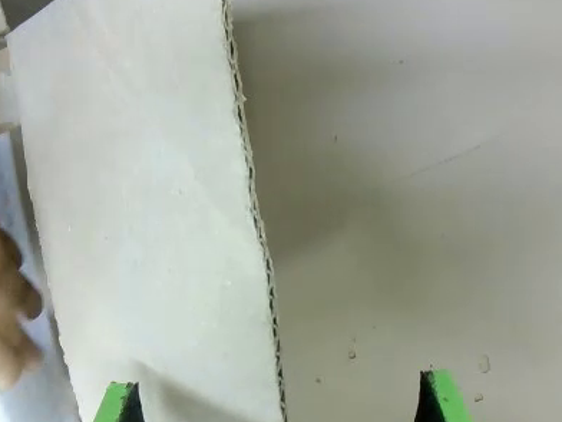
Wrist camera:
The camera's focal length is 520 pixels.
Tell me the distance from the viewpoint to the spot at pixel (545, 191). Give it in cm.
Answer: approx. 25.4 cm
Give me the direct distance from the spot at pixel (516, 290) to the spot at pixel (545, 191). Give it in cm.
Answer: approx. 5.6 cm
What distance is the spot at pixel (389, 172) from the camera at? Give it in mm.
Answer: approx. 267 mm
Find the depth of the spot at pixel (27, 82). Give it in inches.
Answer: approx. 6.4 in
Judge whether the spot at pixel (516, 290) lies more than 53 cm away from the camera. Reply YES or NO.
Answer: NO
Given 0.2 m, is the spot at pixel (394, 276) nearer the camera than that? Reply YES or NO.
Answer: NO
